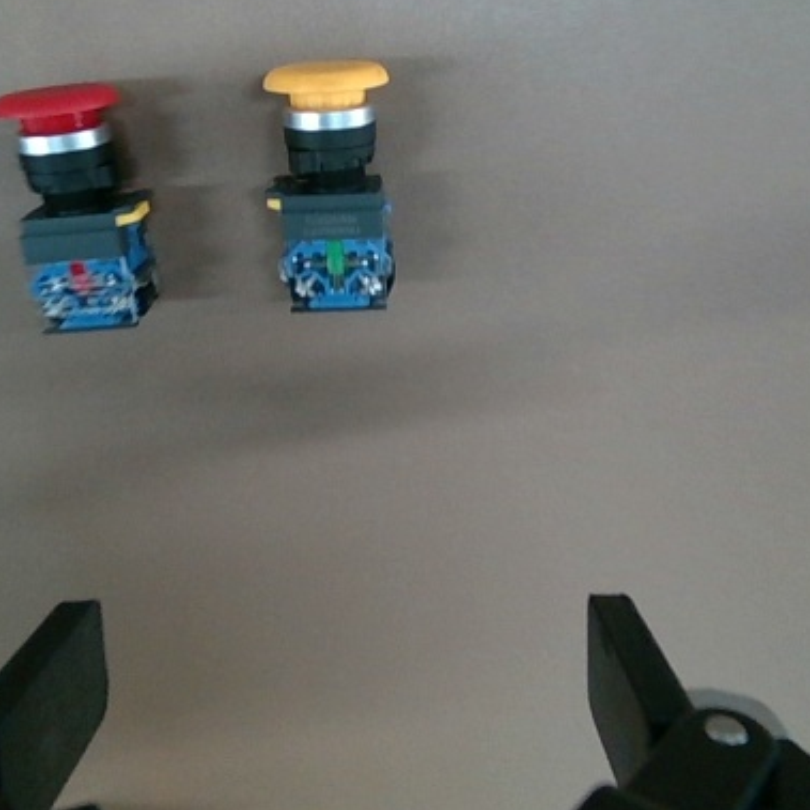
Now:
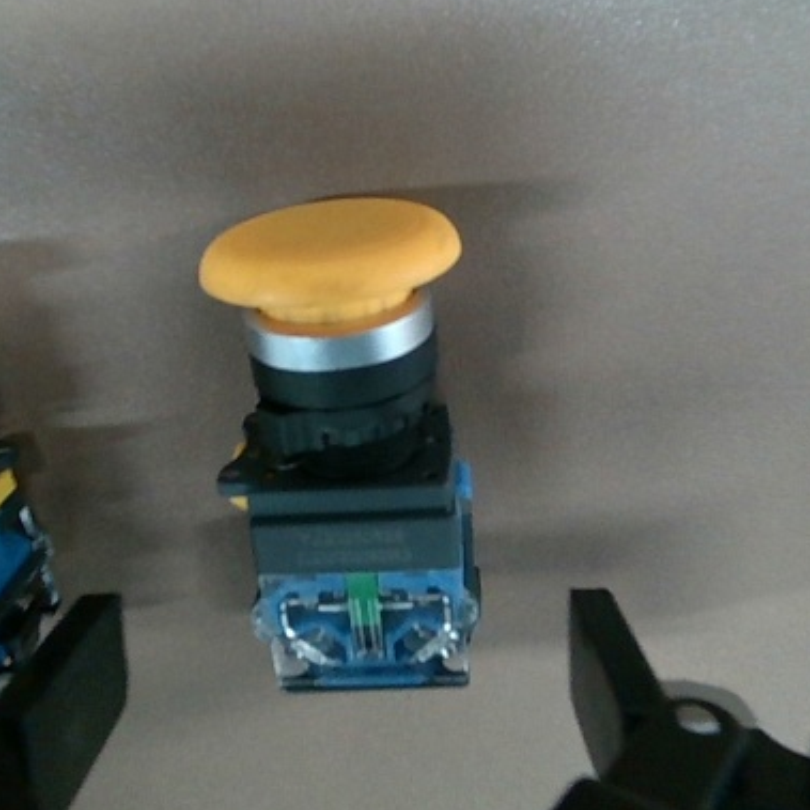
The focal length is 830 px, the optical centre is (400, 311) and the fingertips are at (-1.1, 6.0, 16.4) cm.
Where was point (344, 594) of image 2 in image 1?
[325, 254]
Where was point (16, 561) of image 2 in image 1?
[144, 255]
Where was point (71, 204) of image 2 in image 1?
[187, 59]
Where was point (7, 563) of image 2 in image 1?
[140, 254]
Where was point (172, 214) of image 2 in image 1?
[238, 66]
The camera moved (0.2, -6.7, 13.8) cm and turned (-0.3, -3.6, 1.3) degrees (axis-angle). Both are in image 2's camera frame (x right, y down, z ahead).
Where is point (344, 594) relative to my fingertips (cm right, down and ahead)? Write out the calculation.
Match in image 1: (325, 254)
Lens distortion: small
Corrected for the turn = (325, 254) rotated by (0.3, 3.6, -1.3) degrees = (376, 251)
Disparity in y = 251 - 594 = -343 px
Pixels from centre = 251 - 311 = -60 px
Depth = (focal length × move down - pixels from centre × move ahead) / disparity = (830 × (-6.7) - (-60) × 13.8) / (-343) = (-5561 - (-828)) / (-343) = -4733 / (-343) = 13.8 cm
Right of the camera = (x - centre x) × depth / focal length = (344 - 400) × 13.8 / 830 = -0.9 cm
Down from the camera = (y - centre y) × depth / focal length = (594 - 311) × 13.8 / 830 = 4.7 cm
Offset = (right, down, depth) - fingertips = (-0.9, 4.7, 13.8) - (-1.1, 6.0, 16.4) = (0.2, -1.3, -2.6) cm
Between the fingers? maybe
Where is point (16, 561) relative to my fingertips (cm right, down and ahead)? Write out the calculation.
Match in image 1: (144, 255)
Lens distortion: small
Corrected for the turn = (144, 255) rotated by (0.3, 3.6, -1.3) degrees = (199, 257)
Disparity in y = 257 - 561 = -304 px
Pixels from centre = 257 - 311 = -54 px
Depth = (focal length × move down - pixels from centre × move ahead) / disparity = (830 × (-6.7) - (-54) × 13.8) / (-304) = (-5561 - (-745.2)) / (-304) = -4815.8 / (-304) = 15.8 cm
Right of the camera = (x - centre x) × depth / focal length = (16 - 400) × 15.8 / 830 = -7.3 cm
Down from the camera = (y - centre y) × depth / focal length = (561 - 311) × 15.8 / 830 = 4.8 cm
Offset = (right, down, depth) - fingertips = (-7.3, 4.8, 15.8) - (-1.1, 6.0, 16.4) = (-6.2, -1.2, -0.6) cm
Between the fingers? no
